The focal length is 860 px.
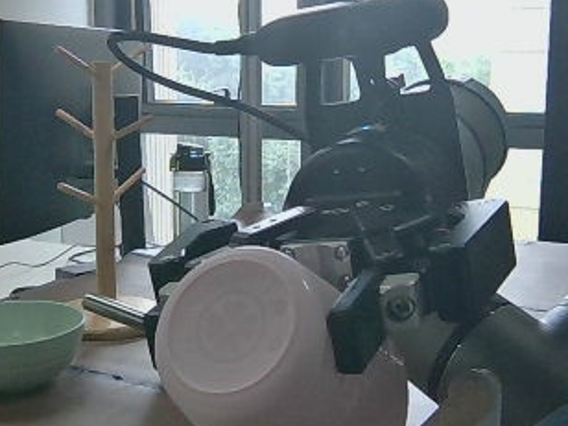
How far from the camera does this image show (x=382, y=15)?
39.6cm

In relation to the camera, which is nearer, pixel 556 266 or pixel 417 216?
pixel 417 216

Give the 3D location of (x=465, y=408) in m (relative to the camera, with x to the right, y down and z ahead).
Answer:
(0.070, 0.075, 0.333)

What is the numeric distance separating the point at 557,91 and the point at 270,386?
170.9 centimetres

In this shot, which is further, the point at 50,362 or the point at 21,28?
the point at 21,28

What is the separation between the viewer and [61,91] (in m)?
1.284

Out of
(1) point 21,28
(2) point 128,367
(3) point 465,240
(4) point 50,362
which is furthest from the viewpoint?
(1) point 21,28

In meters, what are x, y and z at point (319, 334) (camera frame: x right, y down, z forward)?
(0.012, 0.041, 0.292)

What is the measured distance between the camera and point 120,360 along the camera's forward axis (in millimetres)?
849

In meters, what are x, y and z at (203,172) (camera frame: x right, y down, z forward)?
(-0.145, -0.074, 1.549)

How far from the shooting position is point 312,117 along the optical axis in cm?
44.4

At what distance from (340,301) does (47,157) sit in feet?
3.425

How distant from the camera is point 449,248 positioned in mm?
340

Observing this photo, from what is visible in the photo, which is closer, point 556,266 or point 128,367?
point 128,367

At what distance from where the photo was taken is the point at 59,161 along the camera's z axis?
51.10 inches

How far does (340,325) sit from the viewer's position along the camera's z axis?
29.2 centimetres

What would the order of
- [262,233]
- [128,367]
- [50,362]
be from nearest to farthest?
[262,233], [50,362], [128,367]

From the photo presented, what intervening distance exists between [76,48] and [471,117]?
94.1 centimetres

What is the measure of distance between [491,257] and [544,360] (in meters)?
0.085

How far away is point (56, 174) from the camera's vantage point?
1299 mm

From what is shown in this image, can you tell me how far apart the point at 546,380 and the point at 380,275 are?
5.54 inches

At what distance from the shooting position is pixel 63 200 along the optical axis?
132.9cm

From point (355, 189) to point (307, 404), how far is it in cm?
12.7
